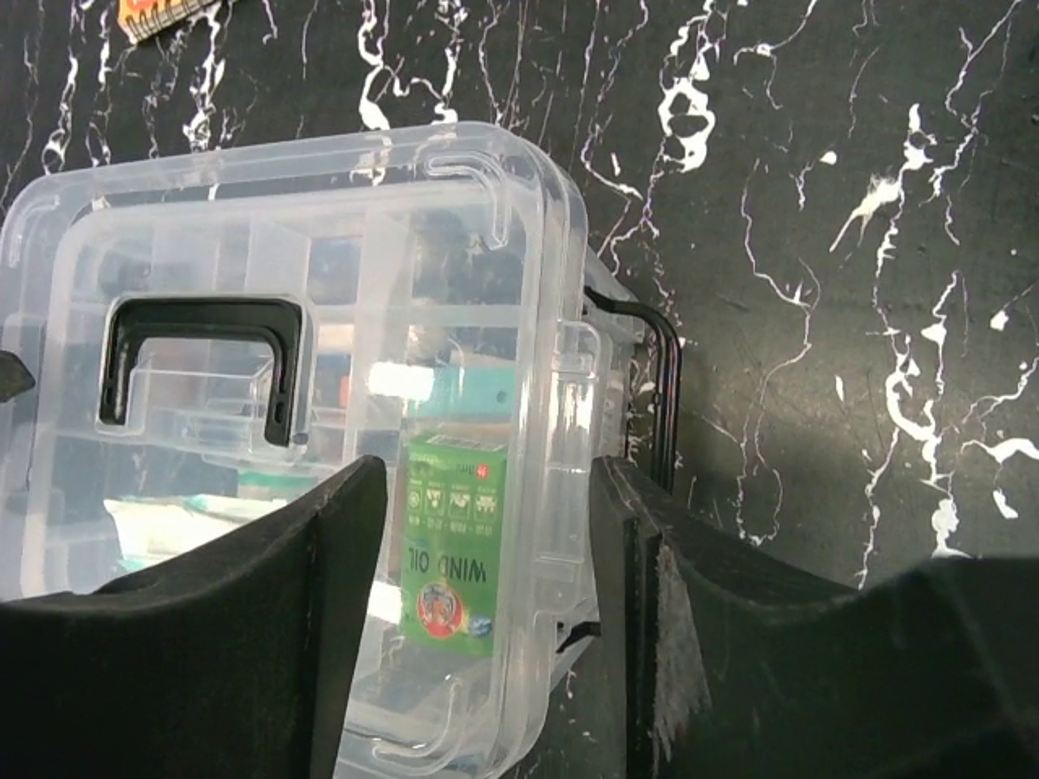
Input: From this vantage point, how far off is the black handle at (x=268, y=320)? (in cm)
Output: ~19.8 cm
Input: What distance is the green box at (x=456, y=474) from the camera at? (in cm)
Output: ~17.2 cm
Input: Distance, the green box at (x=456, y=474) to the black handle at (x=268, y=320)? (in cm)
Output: ~8.0 cm
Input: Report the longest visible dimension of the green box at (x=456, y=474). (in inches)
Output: ~2.2 in
